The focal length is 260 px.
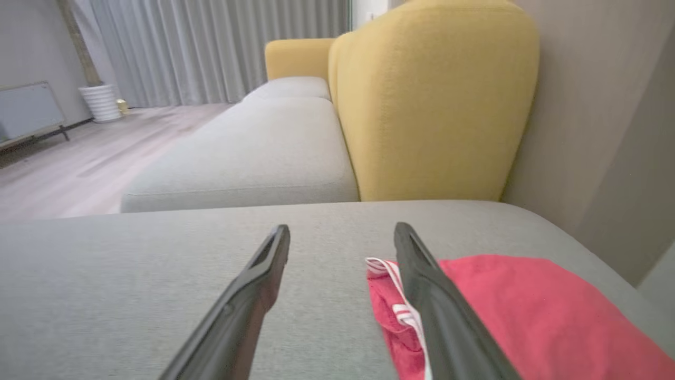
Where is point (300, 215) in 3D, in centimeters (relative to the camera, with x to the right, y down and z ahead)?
(-5.9, 0.7, 40.4)

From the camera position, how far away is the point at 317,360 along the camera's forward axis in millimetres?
208

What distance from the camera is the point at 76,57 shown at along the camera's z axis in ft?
8.389

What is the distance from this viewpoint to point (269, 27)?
122.01 inches

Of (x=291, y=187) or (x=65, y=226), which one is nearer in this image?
(x=65, y=226)

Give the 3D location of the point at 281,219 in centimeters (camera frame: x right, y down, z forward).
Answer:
(-8.5, 1.3, 39.2)

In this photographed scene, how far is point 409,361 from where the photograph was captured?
197 millimetres

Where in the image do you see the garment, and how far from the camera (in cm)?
(528,312), 20.7 cm

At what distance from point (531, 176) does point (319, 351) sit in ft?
1.723

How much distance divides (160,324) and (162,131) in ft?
8.784

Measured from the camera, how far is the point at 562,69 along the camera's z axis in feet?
1.383

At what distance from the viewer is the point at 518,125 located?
19.10 inches

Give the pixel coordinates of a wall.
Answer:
(596,105)

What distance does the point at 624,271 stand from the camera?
1.274ft

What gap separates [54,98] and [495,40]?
124.14 inches

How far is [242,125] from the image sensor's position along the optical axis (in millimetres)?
894

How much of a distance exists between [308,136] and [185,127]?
2167 millimetres

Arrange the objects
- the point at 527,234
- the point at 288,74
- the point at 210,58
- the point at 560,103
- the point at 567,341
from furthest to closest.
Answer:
the point at 210,58, the point at 288,74, the point at 560,103, the point at 527,234, the point at 567,341

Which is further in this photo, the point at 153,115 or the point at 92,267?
the point at 153,115
